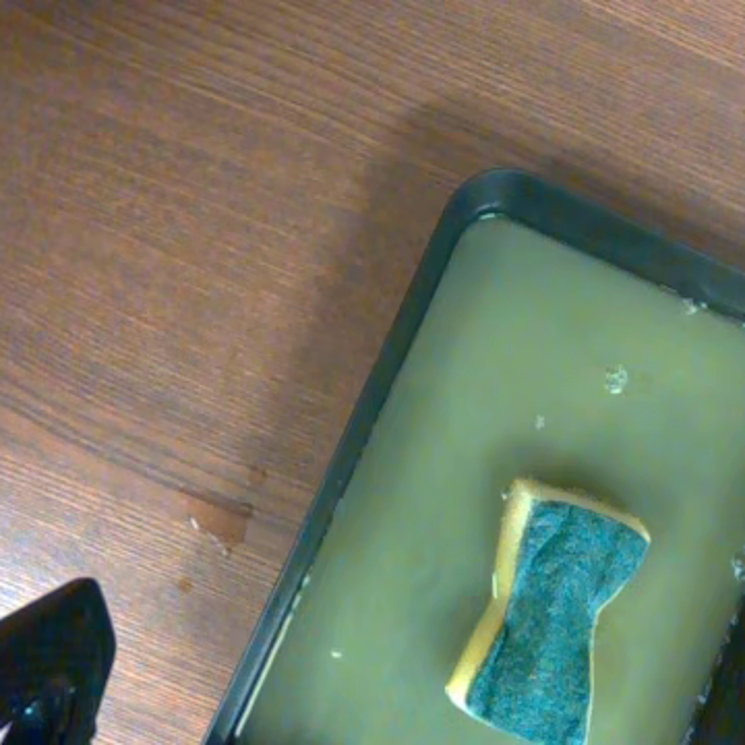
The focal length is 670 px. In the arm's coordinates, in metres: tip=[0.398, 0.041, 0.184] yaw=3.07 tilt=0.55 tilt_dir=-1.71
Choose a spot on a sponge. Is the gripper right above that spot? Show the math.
Sponge: pixel (572, 551)
Going straight down, the gripper lands at: (426, 494)
Offset right in the image ~ 0.056 m
Offset up in the image ~ -0.019 m
Image right, in the arm's axes = (cos(yaw), sin(yaw)) = (cos(3.07), sin(3.07)) = (-0.997, 0.072)
Image up, in the arm's axes = (-sin(yaw), cos(yaw)) = (-0.072, -0.997)
Move = offset right * image right + offset up * image up = 0.056 * (-0.997, 0.072) + (-0.019) * (-0.072, -0.997) = (-0.054, 0.023) m
Target = tip + move = (0.398, 0.041) + (-0.054, 0.023) = (0.344, 0.064) m
Length of the move = sqrt((-0.054)**2 + 0.023**2) = 0.059 m
Lined up (within 0.02 m)? 0.059 >= 0.02, so no
